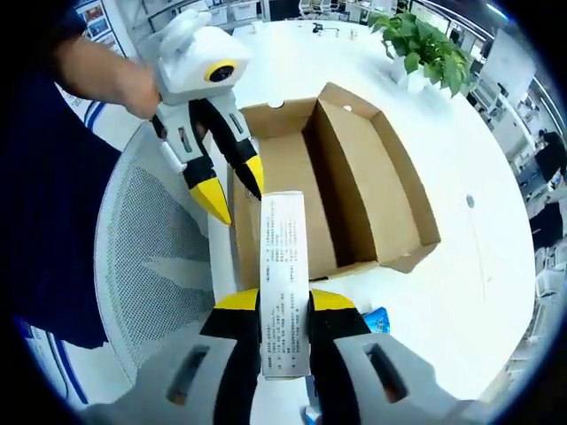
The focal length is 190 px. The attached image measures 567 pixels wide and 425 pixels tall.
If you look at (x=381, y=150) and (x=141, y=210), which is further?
(x=381, y=150)

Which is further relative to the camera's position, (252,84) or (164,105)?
(252,84)

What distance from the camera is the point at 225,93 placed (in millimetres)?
167

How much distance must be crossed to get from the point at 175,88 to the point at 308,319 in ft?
0.613

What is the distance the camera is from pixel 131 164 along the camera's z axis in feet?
0.721

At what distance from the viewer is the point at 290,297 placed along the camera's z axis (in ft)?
0.311

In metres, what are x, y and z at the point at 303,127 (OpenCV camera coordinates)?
(0.040, -0.169, 0.356)

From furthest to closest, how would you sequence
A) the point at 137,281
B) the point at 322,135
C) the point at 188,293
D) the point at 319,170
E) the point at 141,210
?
the point at 319,170 → the point at 322,135 → the point at 188,293 → the point at 141,210 → the point at 137,281

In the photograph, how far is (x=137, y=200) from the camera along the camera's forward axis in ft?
0.758

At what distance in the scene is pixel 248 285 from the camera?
189 millimetres

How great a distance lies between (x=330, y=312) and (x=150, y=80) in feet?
0.746

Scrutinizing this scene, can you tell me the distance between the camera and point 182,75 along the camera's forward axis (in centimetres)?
9.9

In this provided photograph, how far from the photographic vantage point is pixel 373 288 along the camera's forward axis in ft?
0.837

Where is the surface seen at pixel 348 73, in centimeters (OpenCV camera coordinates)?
(22.1, -46.7, 48.6)

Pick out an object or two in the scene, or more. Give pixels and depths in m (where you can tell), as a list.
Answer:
- white table (443, 293)
- potted plant (425, 49)
- brown cardboard box (353, 178): 0.227 m
- mesh chair (155, 266)
- small white carton (283, 284): 0.098 m

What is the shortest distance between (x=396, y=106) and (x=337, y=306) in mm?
568

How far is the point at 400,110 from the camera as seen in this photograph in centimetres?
40.6

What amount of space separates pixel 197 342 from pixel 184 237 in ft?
0.956
